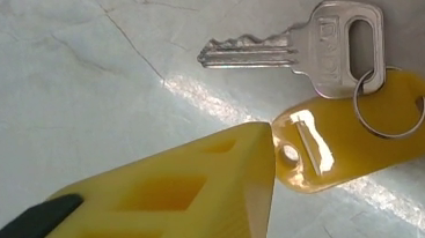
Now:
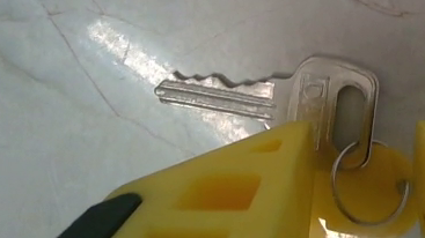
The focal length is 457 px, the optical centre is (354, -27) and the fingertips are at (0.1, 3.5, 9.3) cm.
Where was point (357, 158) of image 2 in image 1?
[374, 84]
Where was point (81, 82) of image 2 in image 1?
[139, 65]
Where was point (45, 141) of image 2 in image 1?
[119, 121]
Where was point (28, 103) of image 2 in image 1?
[101, 91]
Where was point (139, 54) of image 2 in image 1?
[181, 31]
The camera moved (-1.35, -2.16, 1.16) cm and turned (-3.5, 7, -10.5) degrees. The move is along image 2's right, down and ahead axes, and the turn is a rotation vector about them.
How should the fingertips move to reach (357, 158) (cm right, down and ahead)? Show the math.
Match in image 1: (374, 84)
Lens distortion: small
Without the rotation = (374, 84) rotated by (3.5, -7, 10.5) degrees = (301, 52)
Parallax in y = 52 - 158 = -106 px
Pixels from centre = 52 - (-27) = 79 px
Depth = (focal length * move down - pixels from centre * move ahead) / parallax = (457 * (-2.16) - 79 * 1.16) / (-106) = (-987.12 - 91.64) / (-106) = -1078.76 / (-106) = 10.2 cm
Right of the camera = (x - centre x) * depth / focal length = (357 - 354) * 10.2 / 457 = 0.1 cm
Down from the camera = (y - centre y) * depth / focal length = (158 - (-27)) * 10.2 / 457 = 4.1 cm
Offset = (right, down, depth) - fingertips = (0.1, 4.1, 10.2) - (0.1, 3.5, 9.3) = (0.0, 0.6, 0.9) cm
Would the fingertips close on that exact spot? maybe
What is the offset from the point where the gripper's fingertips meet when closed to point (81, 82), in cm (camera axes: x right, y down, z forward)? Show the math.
Match in image 1: (139, 65)
Lens distortion: small
Without the rotation = (139, 65) rotated by (3.5, -7, 10.5) degrees = (57, -7)
Parallax in y = -7 - 82 = -89 px
Pixels from centre = -7 - (-27) = 20 px
Depth = (focal length * move down - pixels from centre * move ahead) / parallax = (457 * (-2.16) - 20 * 1.16) / (-89) = (-987.12 - 23.2) / (-89) = -1010.32 / (-89) = 11.4 cm
Right of the camera = (x - centre x) * depth / focal length = (81 - 354) * 11.4 / 457 = -6.8 cm
Down from the camera = (y - centre y) * depth / focal length = (82 - (-27)) * 11.4 / 457 = 2.7 cm
Offset = (right, down, depth) - fingertips = (-6.8, 2.7, 11.4) - (0.1, 3.5, 9.3) = (-6.9, -0.8, 2.1) cm
Would the fingertips close on that exact spot? no
